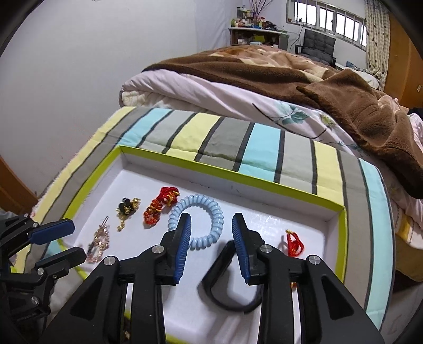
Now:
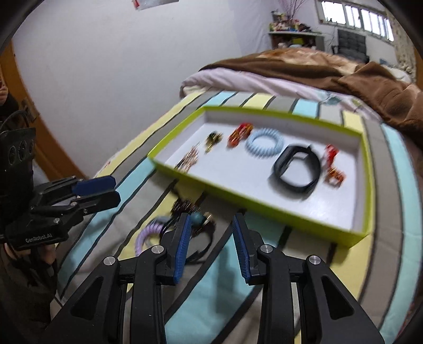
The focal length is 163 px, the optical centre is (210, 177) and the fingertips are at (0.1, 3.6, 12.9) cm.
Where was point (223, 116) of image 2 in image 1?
[144, 162]
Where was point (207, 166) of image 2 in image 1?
[121, 250]
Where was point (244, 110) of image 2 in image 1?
[170, 159]
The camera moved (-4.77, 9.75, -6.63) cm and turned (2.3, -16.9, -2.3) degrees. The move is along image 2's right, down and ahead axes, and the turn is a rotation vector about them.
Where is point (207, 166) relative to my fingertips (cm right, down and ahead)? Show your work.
Match in image 1: (121, 250)
Lens distortion: too large to triangulate
Depth ≈ 22.1 cm
Right of the camera = (x − centre x) × depth / focal length = (207 − 210) × 22.1 / 163 = -0.4 cm
Down from the camera = (y − centre y) × depth / focal length = (166 − 177) × 22.1 / 163 = -1.5 cm
Offset = (right, down, depth) − fingertips = (-0.4, -1.5, 22.1) − (0.1, 3.6, 12.9) = (-0.5, -5.1, 9.2) cm
Between the fingers? no
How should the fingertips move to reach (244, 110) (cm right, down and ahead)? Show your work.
Match in image 1: (170, 159)
Lens distortion: too large to triangulate
Depth ≈ 24.7 cm
Right of the camera ≈ 5.6 cm
Down from the camera ≈ -11.1 cm
Offset = (right, down, depth) − fingertips = (5.6, -11.1, 24.7) − (0.1, 3.6, 12.9) = (5.5, -14.7, 11.8) cm
Between the fingers? no
